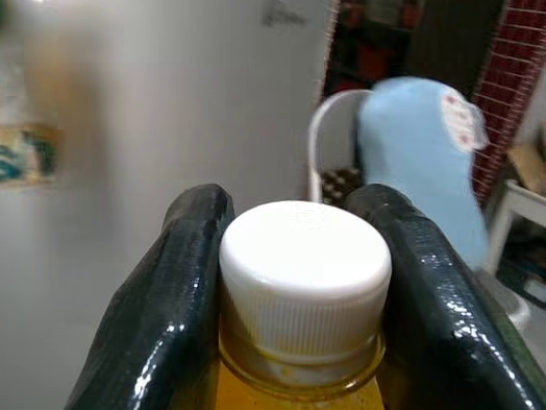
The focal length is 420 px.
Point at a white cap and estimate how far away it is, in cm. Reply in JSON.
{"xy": [306, 267], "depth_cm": 6.3}
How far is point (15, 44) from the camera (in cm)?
26.1
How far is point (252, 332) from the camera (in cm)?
6.4
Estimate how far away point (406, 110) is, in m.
0.92
